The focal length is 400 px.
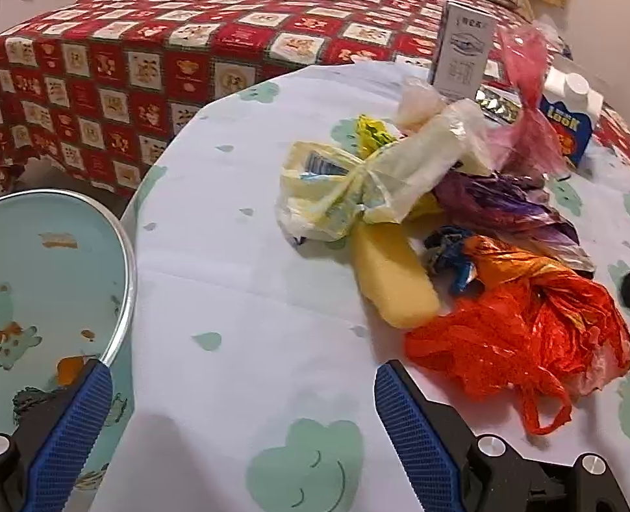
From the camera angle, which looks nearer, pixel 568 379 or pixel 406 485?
pixel 406 485

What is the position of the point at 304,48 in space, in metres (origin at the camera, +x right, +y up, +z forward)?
(-0.005, 0.321, 0.565)

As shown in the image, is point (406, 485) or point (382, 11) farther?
point (382, 11)

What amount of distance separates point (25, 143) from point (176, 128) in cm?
63.3

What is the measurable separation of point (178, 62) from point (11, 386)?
0.58 meters

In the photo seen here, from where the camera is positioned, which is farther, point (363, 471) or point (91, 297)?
point (91, 297)

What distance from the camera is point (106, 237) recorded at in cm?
25.2

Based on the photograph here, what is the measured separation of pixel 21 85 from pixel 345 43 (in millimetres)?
837

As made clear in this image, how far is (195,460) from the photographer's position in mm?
145

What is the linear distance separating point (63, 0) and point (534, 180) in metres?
2.47

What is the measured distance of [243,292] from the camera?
0.697 feet

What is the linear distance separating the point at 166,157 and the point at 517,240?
259 millimetres

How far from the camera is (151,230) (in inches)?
9.27

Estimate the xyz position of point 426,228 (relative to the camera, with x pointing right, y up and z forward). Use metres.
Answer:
(0.077, 0.019, 0.268)

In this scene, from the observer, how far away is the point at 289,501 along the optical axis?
13.7 centimetres

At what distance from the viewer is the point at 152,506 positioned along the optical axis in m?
0.16

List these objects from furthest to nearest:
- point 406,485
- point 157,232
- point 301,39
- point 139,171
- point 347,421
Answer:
1. point 139,171
2. point 301,39
3. point 157,232
4. point 347,421
5. point 406,485

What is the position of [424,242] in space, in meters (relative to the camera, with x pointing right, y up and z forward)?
(0.072, 0.009, 0.257)

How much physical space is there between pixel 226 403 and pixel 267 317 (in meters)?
0.05

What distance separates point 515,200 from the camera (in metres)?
0.22

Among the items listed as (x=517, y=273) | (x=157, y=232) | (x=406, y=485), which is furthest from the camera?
(x=157, y=232)

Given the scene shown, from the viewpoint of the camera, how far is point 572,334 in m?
0.18

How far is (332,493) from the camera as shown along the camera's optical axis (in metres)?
0.14
